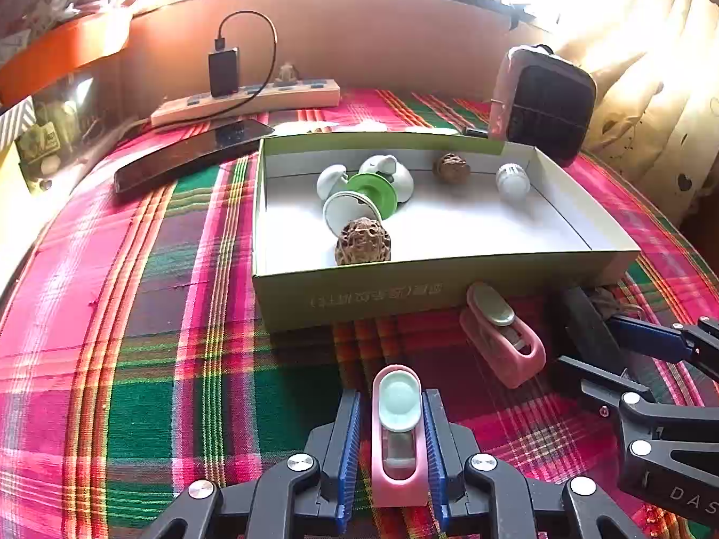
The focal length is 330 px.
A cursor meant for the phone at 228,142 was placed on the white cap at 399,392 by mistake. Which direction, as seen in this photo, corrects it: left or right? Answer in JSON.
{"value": "left"}

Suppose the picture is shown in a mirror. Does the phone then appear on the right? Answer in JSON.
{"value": "yes"}

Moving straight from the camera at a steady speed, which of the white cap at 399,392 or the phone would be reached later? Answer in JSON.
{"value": "the phone"}

